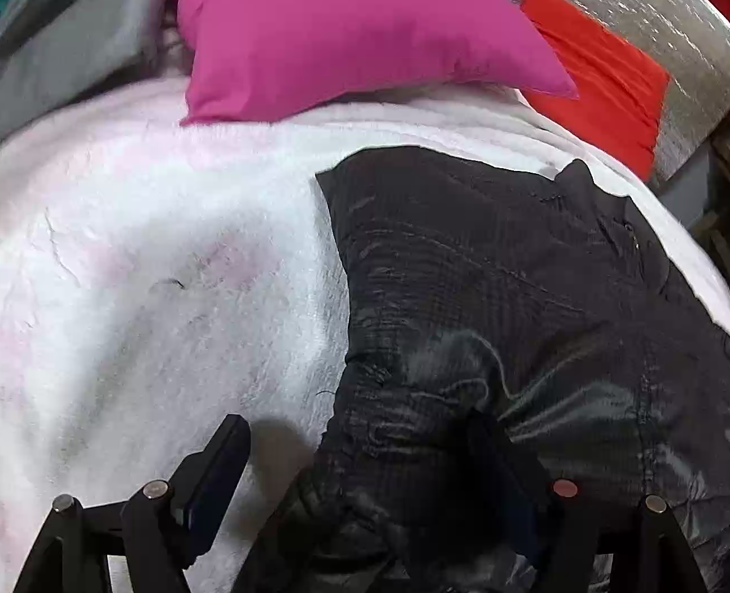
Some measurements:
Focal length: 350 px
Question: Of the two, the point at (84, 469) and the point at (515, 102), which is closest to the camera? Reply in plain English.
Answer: Of the point at (84, 469) and the point at (515, 102), the camera is closer to the point at (84, 469).

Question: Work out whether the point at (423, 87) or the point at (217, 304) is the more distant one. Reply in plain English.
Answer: Between the point at (423, 87) and the point at (217, 304), the object deeper in the scene is the point at (423, 87).

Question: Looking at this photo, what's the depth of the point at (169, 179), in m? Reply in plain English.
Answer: The distance from the camera to the point at (169, 179) is 0.192 m.

